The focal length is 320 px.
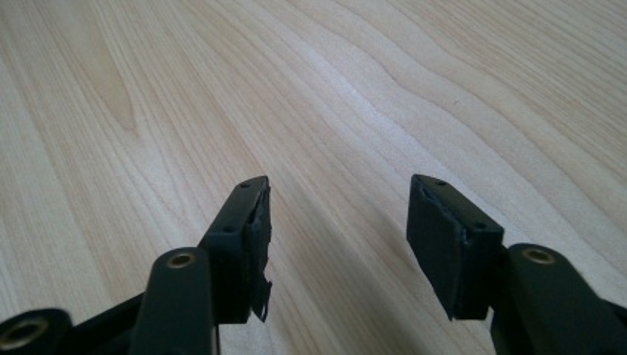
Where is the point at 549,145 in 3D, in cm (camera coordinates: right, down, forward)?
(9.3, -1.3, 12.5)

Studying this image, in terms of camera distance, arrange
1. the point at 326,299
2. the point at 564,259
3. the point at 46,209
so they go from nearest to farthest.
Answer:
1. the point at 564,259
2. the point at 326,299
3. the point at 46,209

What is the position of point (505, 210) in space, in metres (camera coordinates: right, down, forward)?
(0.072, 0.012, 0.119)

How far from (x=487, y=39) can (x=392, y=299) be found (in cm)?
12.1

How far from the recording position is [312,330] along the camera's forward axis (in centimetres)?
11.2

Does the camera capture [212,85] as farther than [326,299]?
Yes

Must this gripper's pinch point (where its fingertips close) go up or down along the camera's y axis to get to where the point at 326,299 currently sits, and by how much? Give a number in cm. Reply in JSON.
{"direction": "down", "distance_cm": 3.5}

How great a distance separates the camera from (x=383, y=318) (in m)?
0.111

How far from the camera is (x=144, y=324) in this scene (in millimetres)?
50

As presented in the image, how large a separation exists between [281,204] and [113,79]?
108 millimetres

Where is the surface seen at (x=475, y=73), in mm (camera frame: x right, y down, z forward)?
(71, -46, 139)

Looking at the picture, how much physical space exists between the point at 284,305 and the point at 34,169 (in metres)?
0.129

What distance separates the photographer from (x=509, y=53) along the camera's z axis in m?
0.140

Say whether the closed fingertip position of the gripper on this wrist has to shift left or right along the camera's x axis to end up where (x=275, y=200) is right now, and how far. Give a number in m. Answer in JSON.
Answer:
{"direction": "left", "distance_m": 0.024}

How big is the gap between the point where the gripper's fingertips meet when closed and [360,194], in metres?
0.017

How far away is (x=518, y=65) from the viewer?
138mm

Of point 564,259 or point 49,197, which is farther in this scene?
point 49,197

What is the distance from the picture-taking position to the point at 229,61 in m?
0.153

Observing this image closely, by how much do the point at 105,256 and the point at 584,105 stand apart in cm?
20.2

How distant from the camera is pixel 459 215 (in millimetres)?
73

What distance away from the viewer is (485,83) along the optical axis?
13.7 centimetres

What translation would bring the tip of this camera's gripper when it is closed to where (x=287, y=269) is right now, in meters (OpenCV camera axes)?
(-0.018, 0.026, 0.007)

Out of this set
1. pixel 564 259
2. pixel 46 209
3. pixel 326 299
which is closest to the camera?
pixel 564 259

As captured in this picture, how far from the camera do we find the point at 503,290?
2.59 inches

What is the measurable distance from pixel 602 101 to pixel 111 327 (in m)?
0.180

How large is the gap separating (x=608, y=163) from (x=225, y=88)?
0.159 m
